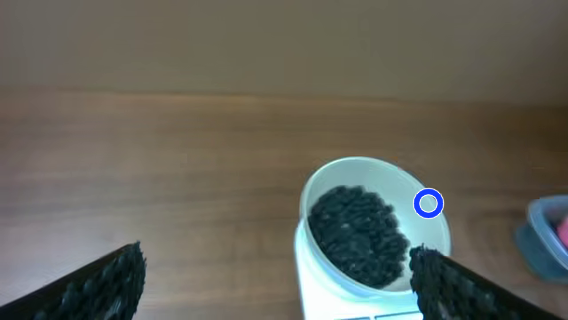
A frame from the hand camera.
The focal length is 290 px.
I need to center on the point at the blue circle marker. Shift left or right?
right
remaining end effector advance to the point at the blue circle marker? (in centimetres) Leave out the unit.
22.2
